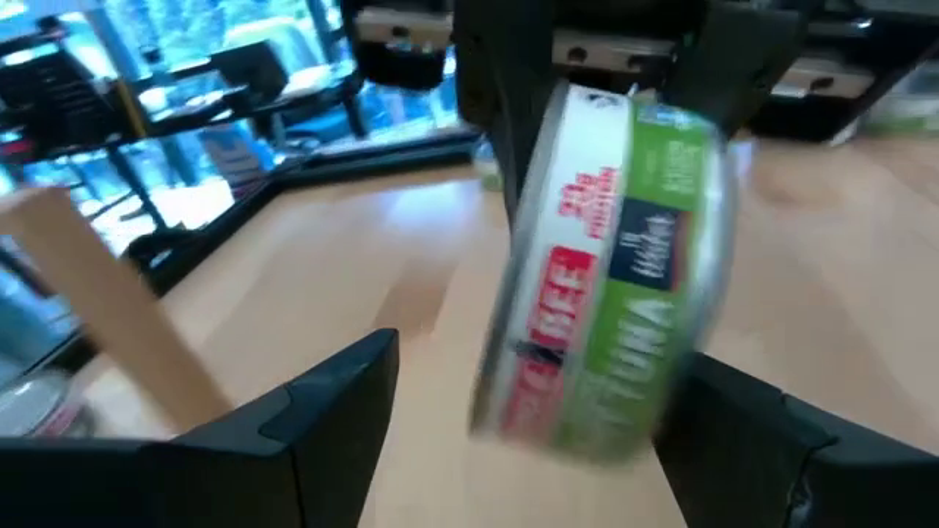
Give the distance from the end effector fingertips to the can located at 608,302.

Something like 0.038 m.

